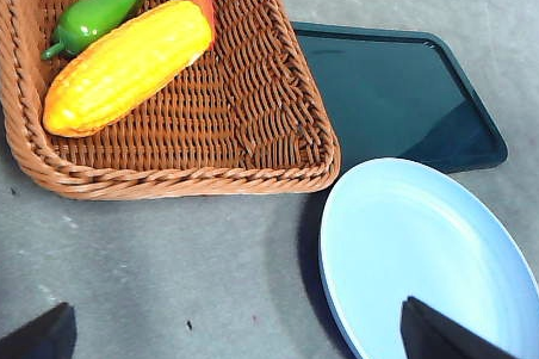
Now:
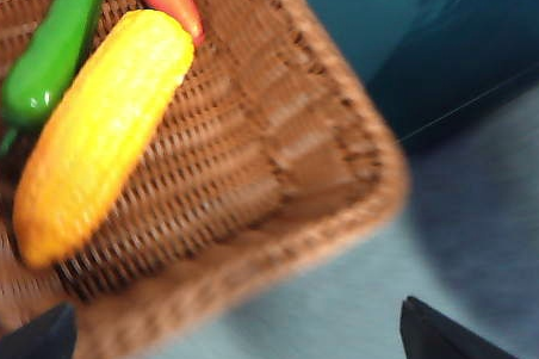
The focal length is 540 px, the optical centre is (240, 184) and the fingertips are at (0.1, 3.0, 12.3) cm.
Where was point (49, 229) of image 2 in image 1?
[71, 109]
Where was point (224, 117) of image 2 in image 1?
[213, 103]
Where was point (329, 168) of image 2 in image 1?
[284, 156]
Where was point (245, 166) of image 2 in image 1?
[220, 140]
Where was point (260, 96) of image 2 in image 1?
[244, 97]
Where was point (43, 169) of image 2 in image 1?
[77, 72]
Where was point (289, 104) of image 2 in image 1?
[265, 105]
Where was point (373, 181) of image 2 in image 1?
[319, 162]
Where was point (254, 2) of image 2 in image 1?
[259, 31]
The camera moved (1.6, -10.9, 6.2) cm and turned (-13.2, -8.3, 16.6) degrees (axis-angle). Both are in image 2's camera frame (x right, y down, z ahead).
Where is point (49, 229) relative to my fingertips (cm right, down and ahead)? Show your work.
Same point in image 1: (71, 109)
Lens distortion: small
Corrected for the turn = (71, 109) rotated by (13.2, 8.3, -16.6) degrees = (114, 25)
Parallax in y = 25 − 229 = -204 px
Pixels from centre = 25 − 184 = -159 px
Depth = (focal length × move down − pixels from centre × move ahead) / parallax = (540 × (-10.9) − (-159) × 6.2) / (-204) = (-5886 − (-985.8)) / (-204) = -4900.2 / (-204) = 24.0 cm
Right of the camera = (x − centre x) × depth / focal length = (49 − 240) × 24.0 / 540 = -8.5 cm
Down from the camera = (y − centre y) × depth / focal length = (229 − 184) × 24.0 / 540 = 2.0 cm
Offset = (right, down, depth) − fingertips = (-8.5, 2.0, 24.0) − (0.1, 3.0, 12.3) = (-8.6, -1.0, 11.7) cm
Is that point where the fingertips would close? no
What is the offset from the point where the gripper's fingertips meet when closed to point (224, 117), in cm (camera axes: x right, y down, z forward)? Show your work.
Same point in image 1: (213, 103)
Lens distortion: small
Corrected for the turn = (213, 103) rotated by (13.2, 8.3, -16.6) degrees = (249, -29)
Parallax in y = -29 − 117 = -146 px
Pixels from centre = -29 − 184 = -213 px
Depth = (focal length × move down − pixels from centre × move ahead) / parallax = (540 × (-10.9) − (-213) × 6.2) / (-146) = (-5886 − (-1320.6)) / (-146) = -4565.4 / (-146) = 31.3 cm
Right of the camera = (x − centre x) × depth / focal length = (224 − 240) × 31.3 / 540 = -0.9 cm
Down from the camera = (y − centre y) × depth / focal length = (117 − 184) × 31.3 / 540 = -3.9 cm
Offset = (right, down, depth) − fingertips = (-0.9, -3.9, 31.3) − (0.1, 3.0, 12.3) = (-1.0, -6.9, 19.0) cm
Is that point where the fingertips would close? no
